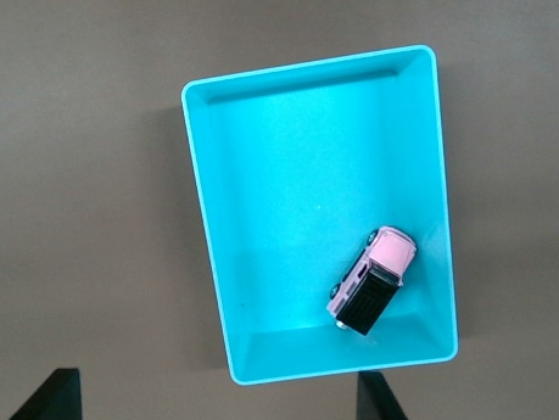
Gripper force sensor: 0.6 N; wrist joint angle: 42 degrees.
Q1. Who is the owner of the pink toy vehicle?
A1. This cannot be determined from the photo.

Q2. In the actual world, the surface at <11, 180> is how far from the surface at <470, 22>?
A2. 0.580 m

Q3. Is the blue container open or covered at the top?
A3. Open at the top.

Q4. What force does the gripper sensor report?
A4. The gripper force sensor reports 0.6 N.

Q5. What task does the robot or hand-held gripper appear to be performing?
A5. The gripper appears to be picking up a toy vehicle from a bin or placing it there.

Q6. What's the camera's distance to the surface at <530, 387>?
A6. 0.628 m

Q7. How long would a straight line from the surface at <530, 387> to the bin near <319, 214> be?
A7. 0.362 m

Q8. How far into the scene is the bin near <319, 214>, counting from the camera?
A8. 0.583 m

